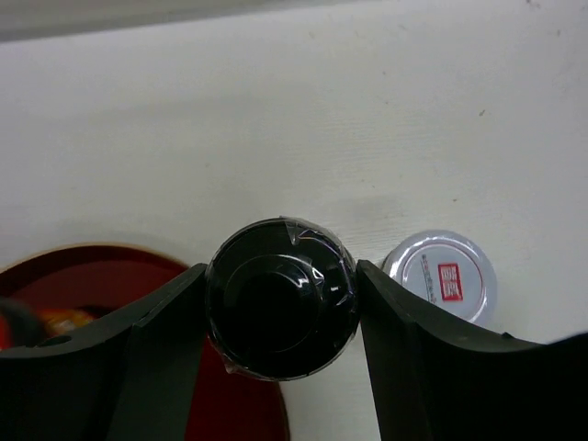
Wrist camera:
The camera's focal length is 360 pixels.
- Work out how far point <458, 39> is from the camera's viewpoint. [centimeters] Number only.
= 35
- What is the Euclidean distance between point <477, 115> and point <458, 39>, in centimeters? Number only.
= 8
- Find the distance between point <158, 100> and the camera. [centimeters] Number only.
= 34
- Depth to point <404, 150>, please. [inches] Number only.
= 12
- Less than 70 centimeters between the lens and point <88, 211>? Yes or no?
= Yes.
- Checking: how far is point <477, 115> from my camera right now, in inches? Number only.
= 13
